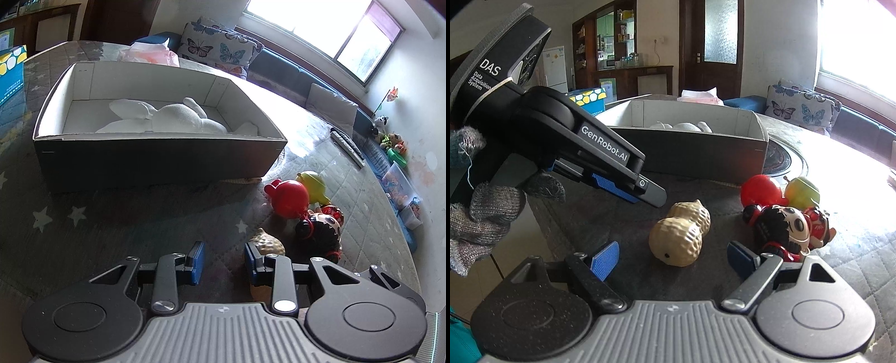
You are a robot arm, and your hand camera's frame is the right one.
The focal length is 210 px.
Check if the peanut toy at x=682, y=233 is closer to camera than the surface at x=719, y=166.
yes
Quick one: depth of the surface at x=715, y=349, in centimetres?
3.9 centimetres
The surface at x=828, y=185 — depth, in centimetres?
28.7 centimetres
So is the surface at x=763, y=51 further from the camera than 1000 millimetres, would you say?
yes
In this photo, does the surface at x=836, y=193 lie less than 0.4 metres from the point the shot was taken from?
yes
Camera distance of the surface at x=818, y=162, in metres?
0.359 metres
